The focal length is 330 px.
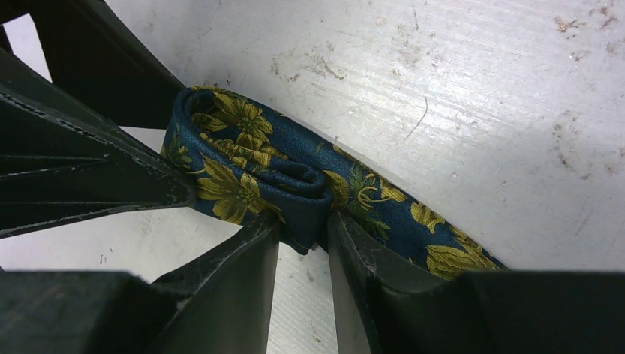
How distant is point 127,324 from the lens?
3.4cm

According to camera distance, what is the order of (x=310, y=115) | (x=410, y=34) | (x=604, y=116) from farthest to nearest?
(x=310, y=115) > (x=410, y=34) > (x=604, y=116)

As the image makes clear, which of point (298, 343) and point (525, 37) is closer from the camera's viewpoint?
point (525, 37)

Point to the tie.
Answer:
(241, 159)

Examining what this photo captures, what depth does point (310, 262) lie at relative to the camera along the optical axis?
0.164 meters

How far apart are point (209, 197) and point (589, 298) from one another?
0.131m

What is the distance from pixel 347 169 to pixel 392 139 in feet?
0.077

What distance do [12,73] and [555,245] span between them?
186 mm

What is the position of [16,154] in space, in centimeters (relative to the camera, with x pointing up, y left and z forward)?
(0.8, 9.9, 10.7)

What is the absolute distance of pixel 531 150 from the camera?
0.392 feet

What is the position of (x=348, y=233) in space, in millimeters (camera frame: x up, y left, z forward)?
(-19, -12, 110)

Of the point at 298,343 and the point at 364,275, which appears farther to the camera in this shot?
the point at 298,343

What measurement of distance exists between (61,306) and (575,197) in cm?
14.4

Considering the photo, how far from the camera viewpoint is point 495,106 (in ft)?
0.408

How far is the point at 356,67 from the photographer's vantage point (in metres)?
0.149

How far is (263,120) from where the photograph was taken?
0.159 meters

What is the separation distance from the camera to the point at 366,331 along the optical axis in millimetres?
64

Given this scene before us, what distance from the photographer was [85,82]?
0.159 meters
